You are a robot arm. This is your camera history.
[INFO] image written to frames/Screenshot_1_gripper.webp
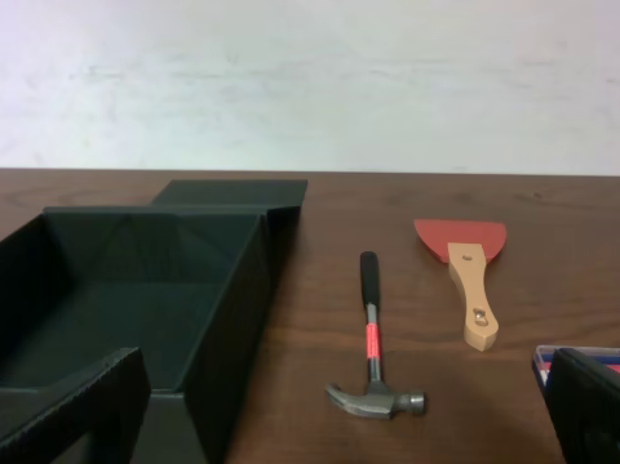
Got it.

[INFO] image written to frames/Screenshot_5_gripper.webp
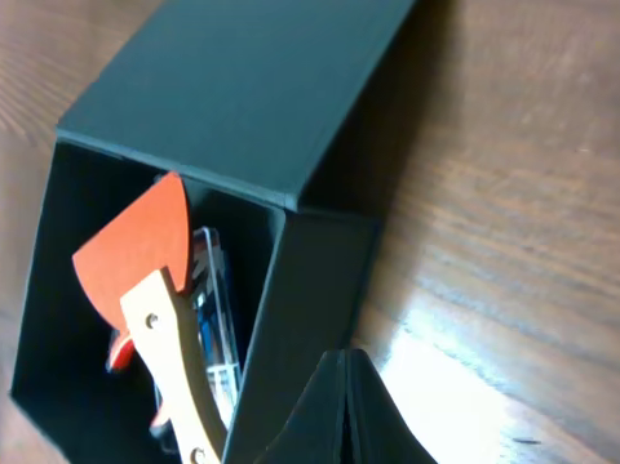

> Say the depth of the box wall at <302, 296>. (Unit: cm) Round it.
19 centimetres.
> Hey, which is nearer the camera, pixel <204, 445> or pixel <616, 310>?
Pixel <616, 310>.
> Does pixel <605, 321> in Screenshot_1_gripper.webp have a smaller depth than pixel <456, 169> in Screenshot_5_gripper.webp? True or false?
False.
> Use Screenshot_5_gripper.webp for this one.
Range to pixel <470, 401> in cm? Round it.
20 centimetres.
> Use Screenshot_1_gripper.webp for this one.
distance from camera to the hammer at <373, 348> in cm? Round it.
31 centimetres.
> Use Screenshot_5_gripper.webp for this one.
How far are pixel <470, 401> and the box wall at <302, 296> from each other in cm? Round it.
10 centimetres.
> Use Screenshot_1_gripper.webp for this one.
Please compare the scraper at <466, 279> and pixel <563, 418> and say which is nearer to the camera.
Pixel <563, 418>.
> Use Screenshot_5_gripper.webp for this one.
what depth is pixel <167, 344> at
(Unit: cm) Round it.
23 centimetres.
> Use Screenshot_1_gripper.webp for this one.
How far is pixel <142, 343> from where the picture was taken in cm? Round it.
34 centimetres.
